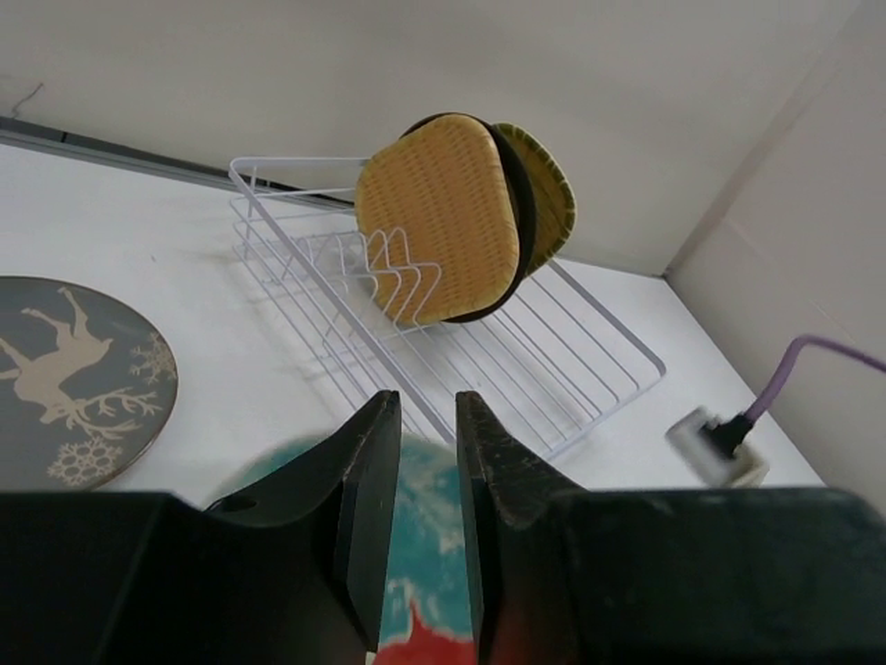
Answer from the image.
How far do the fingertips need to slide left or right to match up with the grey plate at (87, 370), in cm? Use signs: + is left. 26.7
